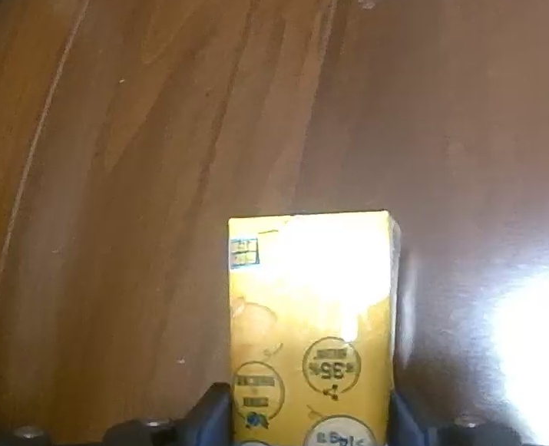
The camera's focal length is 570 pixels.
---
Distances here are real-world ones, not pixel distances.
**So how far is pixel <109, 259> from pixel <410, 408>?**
159 millimetres

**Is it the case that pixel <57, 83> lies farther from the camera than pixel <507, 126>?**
Yes

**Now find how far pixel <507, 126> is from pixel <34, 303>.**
215 millimetres

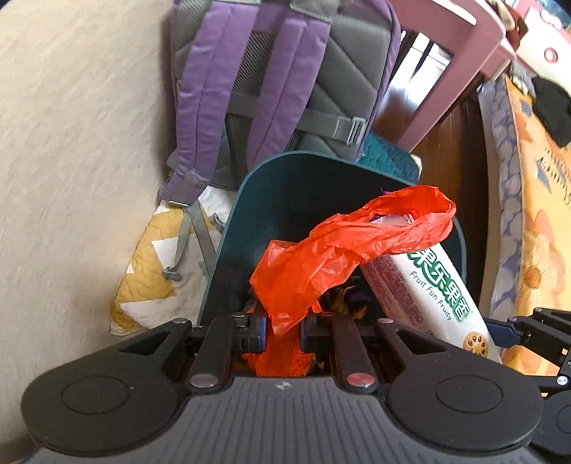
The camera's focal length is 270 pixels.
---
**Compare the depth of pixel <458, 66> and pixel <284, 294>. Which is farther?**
Pixel <458, 66>

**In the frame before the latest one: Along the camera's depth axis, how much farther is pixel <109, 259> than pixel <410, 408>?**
121 millimetres

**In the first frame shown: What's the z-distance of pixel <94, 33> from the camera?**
281 millimetres

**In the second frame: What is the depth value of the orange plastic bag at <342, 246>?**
114 millimetres

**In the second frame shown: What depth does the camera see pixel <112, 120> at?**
291 millimetres

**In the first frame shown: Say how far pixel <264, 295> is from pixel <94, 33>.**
210 millimetres

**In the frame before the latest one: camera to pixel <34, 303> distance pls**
248 millimetres

